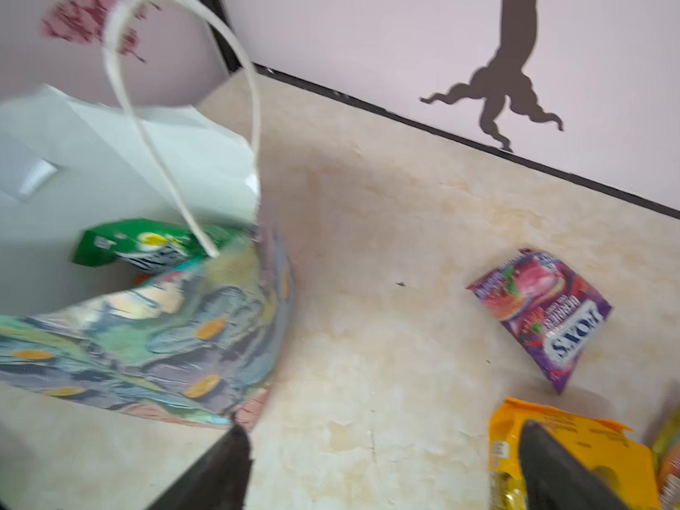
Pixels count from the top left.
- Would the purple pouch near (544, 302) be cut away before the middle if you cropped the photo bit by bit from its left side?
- no
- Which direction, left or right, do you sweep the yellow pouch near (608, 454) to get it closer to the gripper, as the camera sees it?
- left
